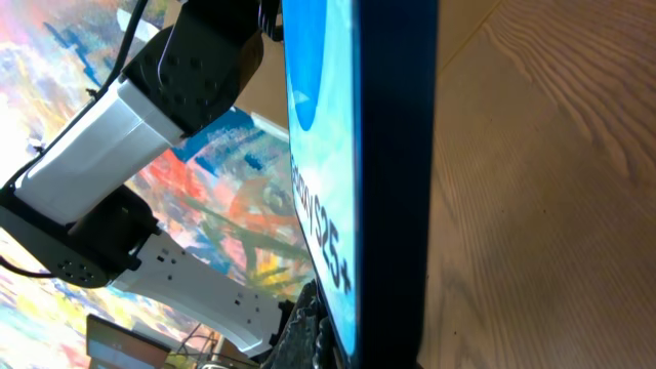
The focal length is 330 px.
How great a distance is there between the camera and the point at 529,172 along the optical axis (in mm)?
386

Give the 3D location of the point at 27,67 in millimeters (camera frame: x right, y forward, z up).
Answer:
(-783, 867, 304)

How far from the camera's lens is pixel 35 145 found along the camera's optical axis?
1.025 metres

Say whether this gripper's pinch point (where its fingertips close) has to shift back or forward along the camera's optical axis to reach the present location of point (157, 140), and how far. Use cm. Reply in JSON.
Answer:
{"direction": "forward", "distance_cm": 13.5}

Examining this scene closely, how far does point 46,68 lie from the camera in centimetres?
86.4

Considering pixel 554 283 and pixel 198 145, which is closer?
pixel 554 283

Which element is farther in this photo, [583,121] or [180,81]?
[583,121]

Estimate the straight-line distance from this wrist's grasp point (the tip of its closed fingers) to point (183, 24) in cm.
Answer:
17.3

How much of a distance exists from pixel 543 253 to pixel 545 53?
299 mm

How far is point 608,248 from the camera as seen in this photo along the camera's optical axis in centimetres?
27.5

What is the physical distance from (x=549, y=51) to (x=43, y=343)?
2591mm

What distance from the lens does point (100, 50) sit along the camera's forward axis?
32.29 inches

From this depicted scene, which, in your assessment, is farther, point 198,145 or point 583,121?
point 198,145

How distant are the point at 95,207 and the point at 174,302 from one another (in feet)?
0.450

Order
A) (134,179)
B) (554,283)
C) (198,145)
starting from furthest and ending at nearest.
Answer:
(134,179)
(198,145)
(554,283)

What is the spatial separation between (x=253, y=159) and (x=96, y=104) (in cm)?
75.6

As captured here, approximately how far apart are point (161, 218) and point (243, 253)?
31.5 cm

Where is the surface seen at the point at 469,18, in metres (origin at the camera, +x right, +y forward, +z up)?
(0.302, 0.686, 0.341)

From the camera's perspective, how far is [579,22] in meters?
0.430

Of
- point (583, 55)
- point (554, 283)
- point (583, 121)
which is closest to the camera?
point (554, 283)

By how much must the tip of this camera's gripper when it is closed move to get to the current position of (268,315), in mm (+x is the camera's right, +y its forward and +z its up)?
(-72, 328, -134)

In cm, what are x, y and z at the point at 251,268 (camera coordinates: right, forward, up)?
(-28.3, 128.9, -33.0)

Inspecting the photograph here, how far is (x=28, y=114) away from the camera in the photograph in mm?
955

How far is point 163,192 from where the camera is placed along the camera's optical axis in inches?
43.06

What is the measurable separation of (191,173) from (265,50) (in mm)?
474

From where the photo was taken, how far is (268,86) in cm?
82.0

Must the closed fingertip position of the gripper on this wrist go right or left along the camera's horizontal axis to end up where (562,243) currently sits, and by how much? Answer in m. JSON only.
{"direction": "right", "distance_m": 0.224}
